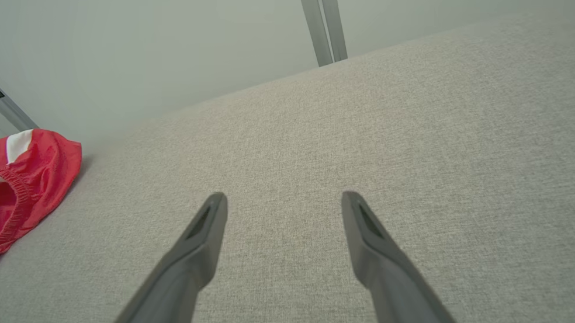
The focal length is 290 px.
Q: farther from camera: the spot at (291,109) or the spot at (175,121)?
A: the spot at (175,121)
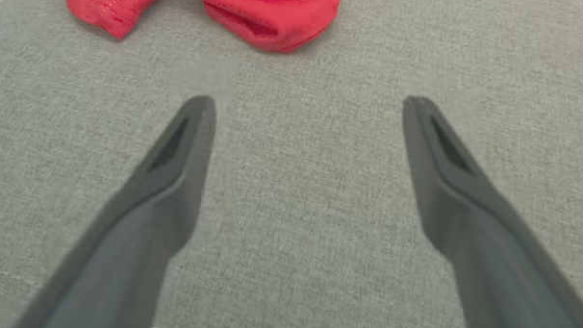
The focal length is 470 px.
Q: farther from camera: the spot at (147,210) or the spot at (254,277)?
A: the spot at (254,277)
